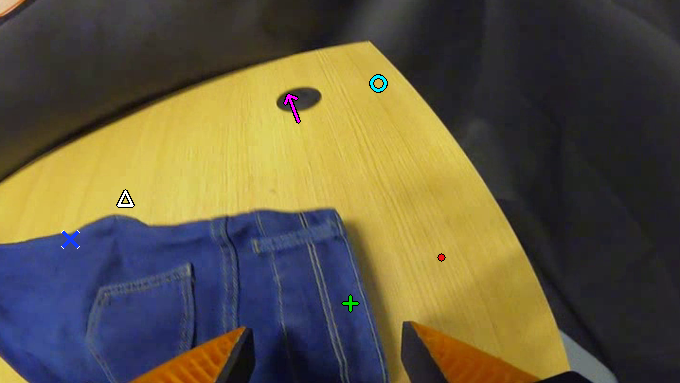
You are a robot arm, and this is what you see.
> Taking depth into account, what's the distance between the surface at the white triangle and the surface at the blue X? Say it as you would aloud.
Nine centimetres
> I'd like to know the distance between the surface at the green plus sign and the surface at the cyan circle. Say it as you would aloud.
Twenty-nine centimetres
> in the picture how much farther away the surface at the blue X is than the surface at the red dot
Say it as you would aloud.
Three centimetres
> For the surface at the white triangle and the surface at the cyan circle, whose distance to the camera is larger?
The surface at the cyan circle
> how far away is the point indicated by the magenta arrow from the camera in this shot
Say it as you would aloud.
Thirty-five centimetres
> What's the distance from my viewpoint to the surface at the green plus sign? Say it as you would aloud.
Eighteen centimetres
